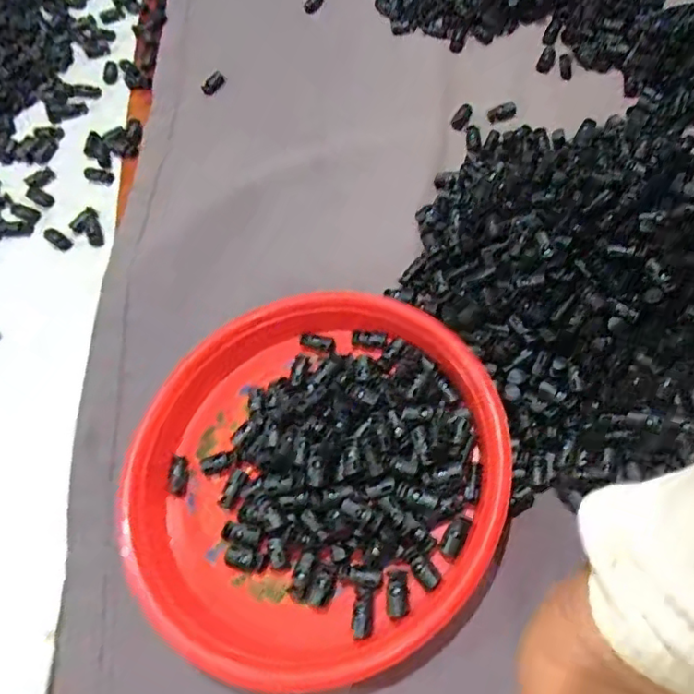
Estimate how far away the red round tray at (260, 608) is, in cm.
40.2
